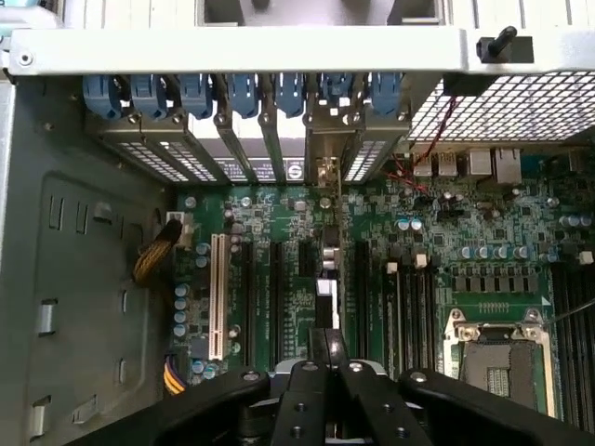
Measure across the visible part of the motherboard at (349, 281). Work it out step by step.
Actual span ≈ 29.9 cm
Endpoints: (174, 276), (588, 290)
Span in the image = √((588 - 174)² + (290 - 276)²) = 414 px
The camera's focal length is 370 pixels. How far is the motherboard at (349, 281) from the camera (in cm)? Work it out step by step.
Distance = focal length × actual span / span in the image = 370 × 29.9 / 414 = 26.7 cm
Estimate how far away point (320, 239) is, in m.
0.268
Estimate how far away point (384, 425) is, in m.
0.076
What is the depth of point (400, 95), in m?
0.162
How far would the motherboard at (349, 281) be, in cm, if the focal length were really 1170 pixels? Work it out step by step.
Distance = focal length × actual span / span in the image = 1170 × 29.9 / 414 = 84.5 cm
